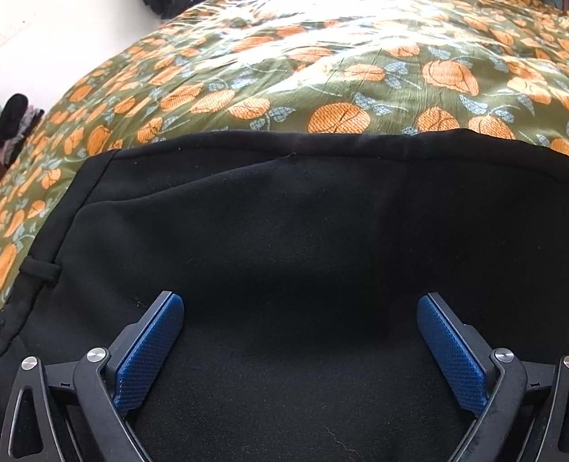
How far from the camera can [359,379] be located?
0.270 ft

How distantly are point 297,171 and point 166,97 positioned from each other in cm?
19.3

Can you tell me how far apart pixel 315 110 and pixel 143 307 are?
151mm

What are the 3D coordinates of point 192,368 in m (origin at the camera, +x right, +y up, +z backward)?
(-0.034, -0.050, -0.090)

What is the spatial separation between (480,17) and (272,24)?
40.1 cm

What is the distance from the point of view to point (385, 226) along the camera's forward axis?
0.106m

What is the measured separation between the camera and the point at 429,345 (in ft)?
0.280

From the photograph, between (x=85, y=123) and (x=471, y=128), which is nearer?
(x=471, y=128)

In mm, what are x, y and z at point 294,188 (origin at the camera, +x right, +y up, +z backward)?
(4, 19, -125)

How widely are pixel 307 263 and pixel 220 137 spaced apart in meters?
0.104

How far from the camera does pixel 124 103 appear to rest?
275mm

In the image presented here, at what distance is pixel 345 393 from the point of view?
0.260ft

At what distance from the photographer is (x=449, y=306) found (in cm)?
8.9

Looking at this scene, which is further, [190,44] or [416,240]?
[190,44]

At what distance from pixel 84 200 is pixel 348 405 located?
0.190m

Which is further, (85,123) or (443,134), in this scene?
(85,123)

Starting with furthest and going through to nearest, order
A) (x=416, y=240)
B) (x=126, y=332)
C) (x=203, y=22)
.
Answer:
(x=203, y=22)
(x=416, y=240)
(x=126, y=332)

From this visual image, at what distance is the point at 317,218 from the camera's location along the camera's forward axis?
114 mm

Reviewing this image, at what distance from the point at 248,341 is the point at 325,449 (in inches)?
1.87

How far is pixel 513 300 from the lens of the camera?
0.079 meters

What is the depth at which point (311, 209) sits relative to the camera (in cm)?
11.7

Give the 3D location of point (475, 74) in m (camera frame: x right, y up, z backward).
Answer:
(0.154, 0.125, -0.160)

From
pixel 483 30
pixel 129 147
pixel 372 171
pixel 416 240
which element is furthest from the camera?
pixel 483 30
